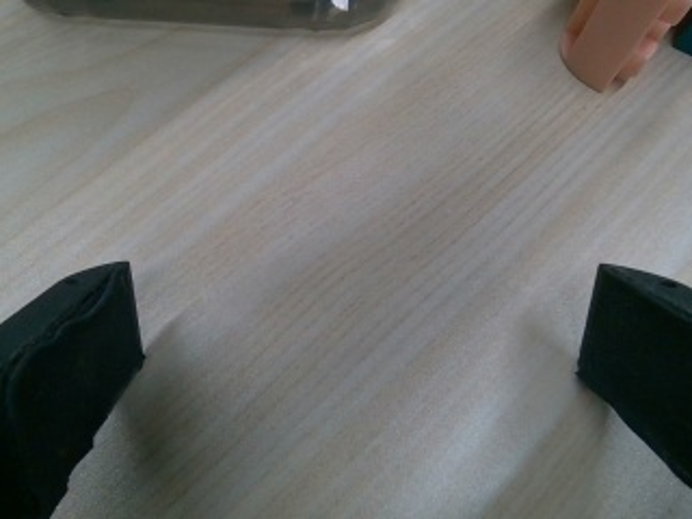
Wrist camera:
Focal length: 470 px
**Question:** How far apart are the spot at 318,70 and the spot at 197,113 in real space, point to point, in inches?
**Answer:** Roughly 1.5 in.

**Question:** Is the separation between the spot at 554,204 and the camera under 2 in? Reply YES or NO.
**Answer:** NO.

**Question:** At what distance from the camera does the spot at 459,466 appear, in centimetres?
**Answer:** That's 9.3 cm.

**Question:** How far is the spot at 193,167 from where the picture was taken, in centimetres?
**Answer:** That's 11.9 cm.

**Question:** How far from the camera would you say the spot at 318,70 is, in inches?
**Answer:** 5.4 in from the camera.

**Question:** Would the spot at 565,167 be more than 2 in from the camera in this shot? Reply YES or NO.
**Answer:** YES.

